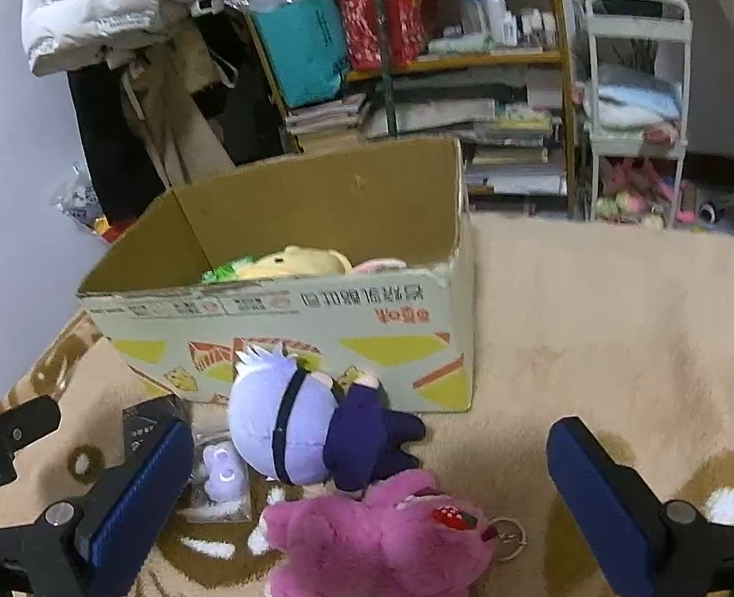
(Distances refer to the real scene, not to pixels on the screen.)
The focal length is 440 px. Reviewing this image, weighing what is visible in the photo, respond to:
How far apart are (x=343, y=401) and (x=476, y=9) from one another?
3.024 feet

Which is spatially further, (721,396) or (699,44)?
(699,44)

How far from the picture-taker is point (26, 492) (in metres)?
0.271

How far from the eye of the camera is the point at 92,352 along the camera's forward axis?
39.0 centimetres

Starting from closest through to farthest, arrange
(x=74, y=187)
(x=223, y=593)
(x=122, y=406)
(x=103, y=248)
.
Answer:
(x=223, y=593), (x=122, y=406), (x=74, y=187), (x=103, y=248)

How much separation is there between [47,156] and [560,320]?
129.1 cm

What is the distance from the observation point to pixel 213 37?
3.102 ft

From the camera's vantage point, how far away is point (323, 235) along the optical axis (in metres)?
0.347

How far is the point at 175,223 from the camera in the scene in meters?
0.346

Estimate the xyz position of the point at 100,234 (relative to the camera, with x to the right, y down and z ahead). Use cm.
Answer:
(-73.4, -17.5, 102.9)

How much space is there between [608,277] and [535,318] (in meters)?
0.074

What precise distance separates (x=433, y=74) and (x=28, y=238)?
3.765 feet

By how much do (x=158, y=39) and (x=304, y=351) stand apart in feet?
3.240

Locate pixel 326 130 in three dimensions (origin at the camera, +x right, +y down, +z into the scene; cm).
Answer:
(-9.7, -40.3, 98.8)

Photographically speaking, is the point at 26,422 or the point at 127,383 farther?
the point at 127,383

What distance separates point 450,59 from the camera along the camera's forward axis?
2.649ft

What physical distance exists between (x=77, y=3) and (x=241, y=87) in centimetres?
55.5

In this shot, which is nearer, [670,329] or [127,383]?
[670,329]

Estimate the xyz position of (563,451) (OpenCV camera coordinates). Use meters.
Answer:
(0.049, 0.038, 0.096)

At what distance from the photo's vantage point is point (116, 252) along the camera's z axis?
0.281 m

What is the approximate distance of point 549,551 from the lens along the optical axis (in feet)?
0.582

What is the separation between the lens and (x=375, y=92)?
0.953m

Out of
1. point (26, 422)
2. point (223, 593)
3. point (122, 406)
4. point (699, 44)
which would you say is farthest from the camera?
point (699, 44)
